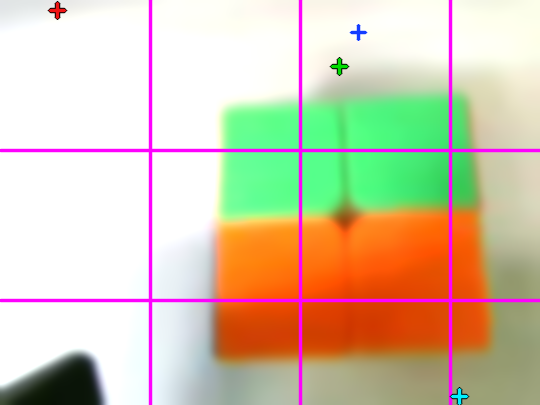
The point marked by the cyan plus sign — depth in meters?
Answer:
0.168 metres
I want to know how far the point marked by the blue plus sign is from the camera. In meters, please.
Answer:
0.217 metres
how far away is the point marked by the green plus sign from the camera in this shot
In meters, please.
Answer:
0.210 metres
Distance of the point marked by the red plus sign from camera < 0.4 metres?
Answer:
Yes
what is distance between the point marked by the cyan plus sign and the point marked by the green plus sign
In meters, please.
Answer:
0.135 metres
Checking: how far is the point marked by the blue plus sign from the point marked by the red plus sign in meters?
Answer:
0.138 metres
